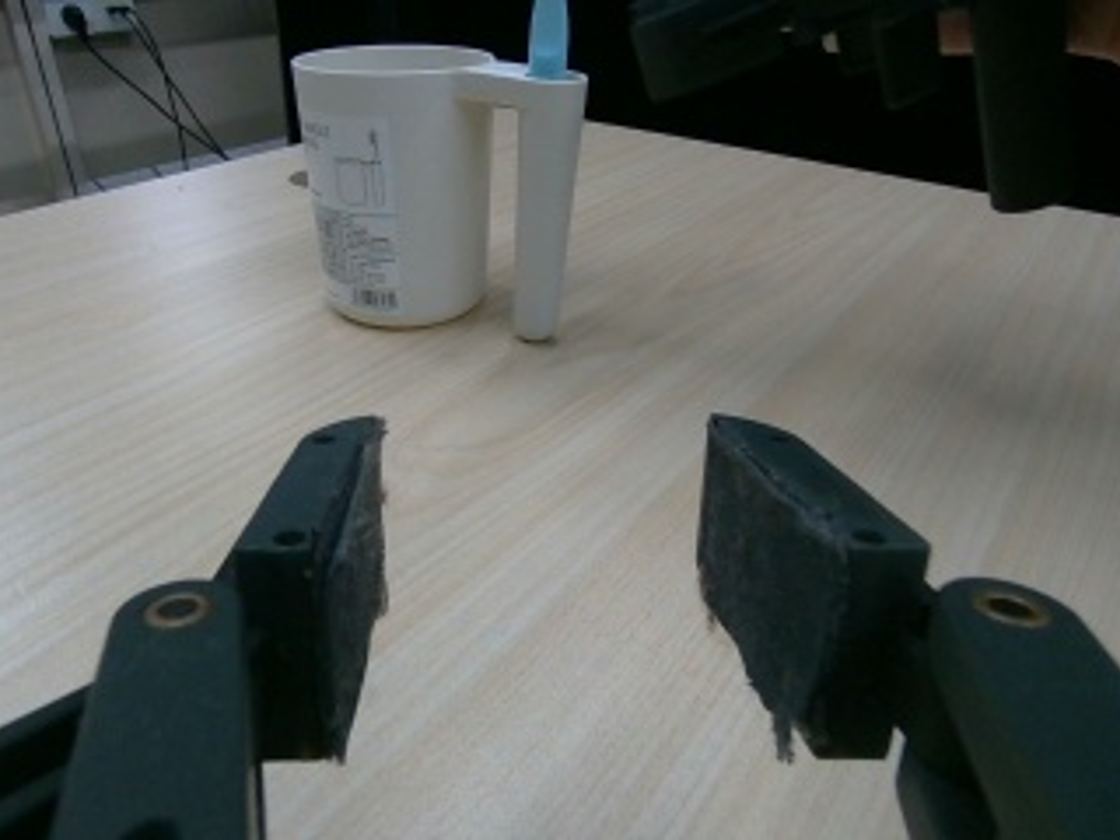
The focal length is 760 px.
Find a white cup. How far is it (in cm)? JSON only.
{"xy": [397, 103], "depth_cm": 25.8}
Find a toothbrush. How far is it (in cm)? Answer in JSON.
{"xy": [547, 47], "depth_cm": 24.5}
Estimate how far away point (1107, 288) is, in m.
0.359
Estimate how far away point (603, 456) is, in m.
0.241
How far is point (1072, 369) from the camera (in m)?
0.294
